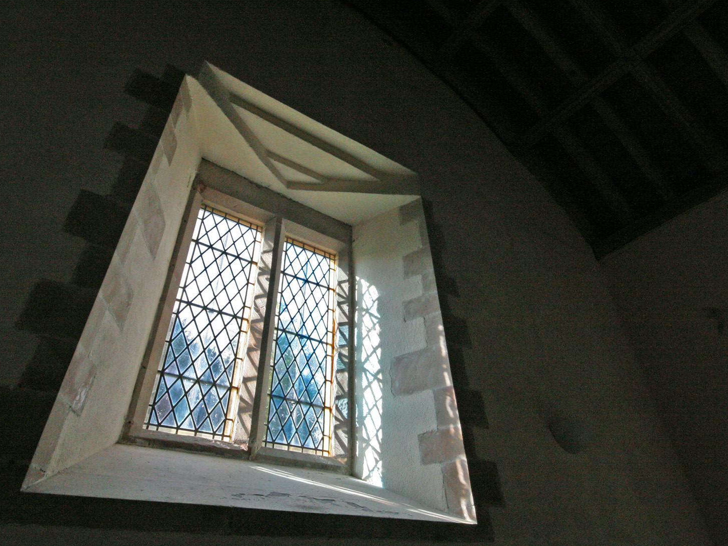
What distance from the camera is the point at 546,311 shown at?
115 inches

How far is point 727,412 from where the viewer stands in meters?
2.96

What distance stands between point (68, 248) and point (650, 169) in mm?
3839

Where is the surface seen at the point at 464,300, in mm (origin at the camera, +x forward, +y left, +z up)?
(2416, -479, -130)

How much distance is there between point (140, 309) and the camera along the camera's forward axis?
1808 millimetres

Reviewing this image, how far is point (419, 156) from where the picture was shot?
9.69 feet

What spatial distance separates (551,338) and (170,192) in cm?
207

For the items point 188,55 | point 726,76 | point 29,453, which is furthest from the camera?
point 726,76

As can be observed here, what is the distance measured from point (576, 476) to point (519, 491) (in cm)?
43

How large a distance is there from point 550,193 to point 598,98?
77 centimetres

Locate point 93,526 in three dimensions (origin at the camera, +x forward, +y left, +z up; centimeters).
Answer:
(107, 57, -54)

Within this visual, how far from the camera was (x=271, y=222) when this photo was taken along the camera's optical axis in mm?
2688

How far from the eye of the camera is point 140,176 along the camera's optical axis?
161 centimetres

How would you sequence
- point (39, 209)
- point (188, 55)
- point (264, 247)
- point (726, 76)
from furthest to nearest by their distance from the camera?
1. point (726, 76)
2. point (264, 247)
3. point (188, 55)
4. point (39, 209)

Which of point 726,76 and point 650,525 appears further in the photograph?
point 726,76

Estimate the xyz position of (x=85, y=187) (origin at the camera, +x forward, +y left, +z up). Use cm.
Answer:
(148, 82, 25)

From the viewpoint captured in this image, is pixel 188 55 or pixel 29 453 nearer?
pixel 29 453

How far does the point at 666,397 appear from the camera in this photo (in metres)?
3.20

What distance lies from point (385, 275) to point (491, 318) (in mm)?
570

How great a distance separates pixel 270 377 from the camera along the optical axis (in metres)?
2.22

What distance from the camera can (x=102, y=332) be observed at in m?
1.44

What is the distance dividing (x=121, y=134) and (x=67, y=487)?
3.55ft
